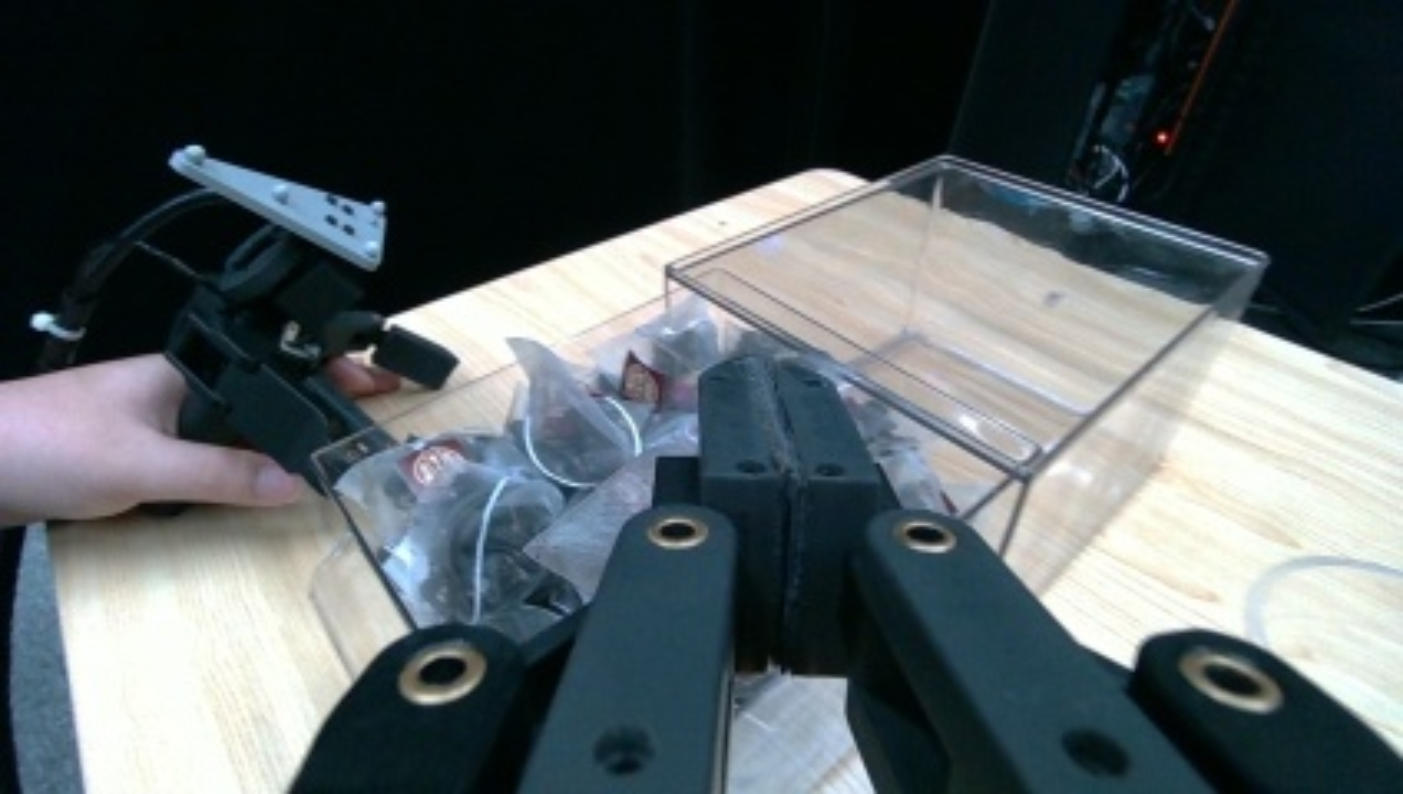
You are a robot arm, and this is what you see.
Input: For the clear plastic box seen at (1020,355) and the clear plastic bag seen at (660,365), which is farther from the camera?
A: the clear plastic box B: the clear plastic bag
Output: A
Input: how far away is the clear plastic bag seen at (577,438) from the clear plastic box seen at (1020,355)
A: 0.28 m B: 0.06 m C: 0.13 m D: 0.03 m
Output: A
